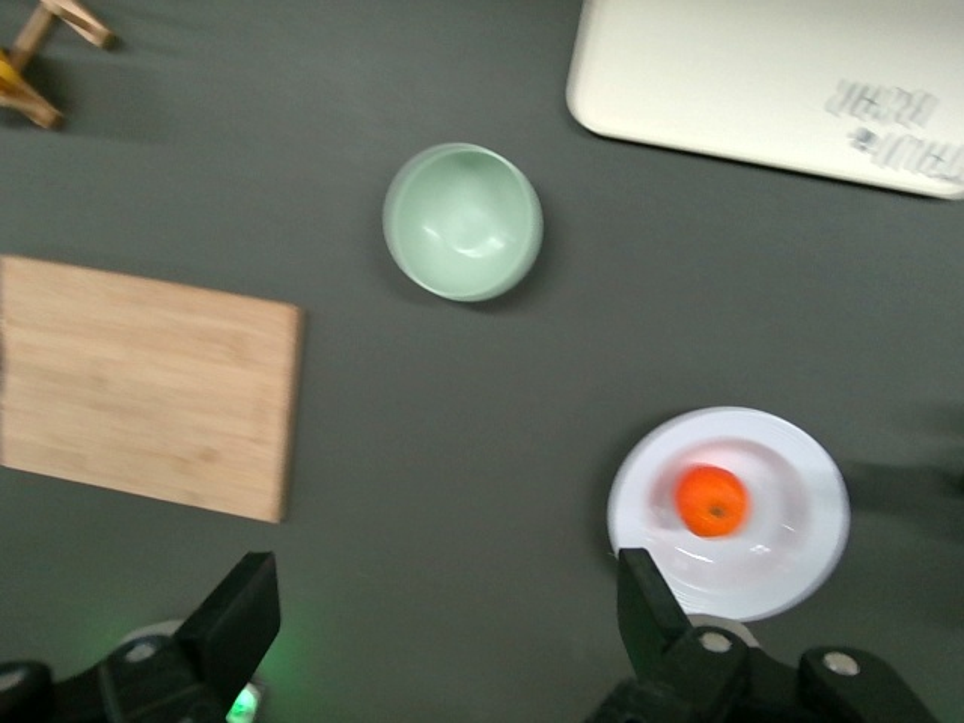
Not the length, the width: how wide is the orange at pixel (711,496)?
Options: 13.7 centimetres | 6.7 centimetres
6.7 centimetres
Compare the depth of the wooden cutting board at pixel (148,387) and the orange at pixel (711,496); which is closer to the camera?
Options: the orange | the wooden cutting board
the orange
